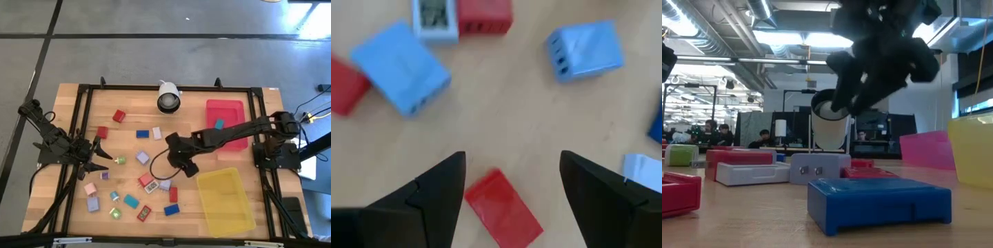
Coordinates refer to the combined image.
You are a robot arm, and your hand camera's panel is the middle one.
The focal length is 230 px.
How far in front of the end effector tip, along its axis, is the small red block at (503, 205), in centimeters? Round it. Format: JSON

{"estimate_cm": 4}

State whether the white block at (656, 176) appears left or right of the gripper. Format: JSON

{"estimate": "right"}

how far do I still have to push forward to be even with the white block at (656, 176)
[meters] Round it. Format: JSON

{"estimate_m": 0.08}

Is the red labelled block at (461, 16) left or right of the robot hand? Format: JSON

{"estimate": "left"}

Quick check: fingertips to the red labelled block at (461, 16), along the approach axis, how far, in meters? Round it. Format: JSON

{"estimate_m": 0.10}

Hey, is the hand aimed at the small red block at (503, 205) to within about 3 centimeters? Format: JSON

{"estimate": false}

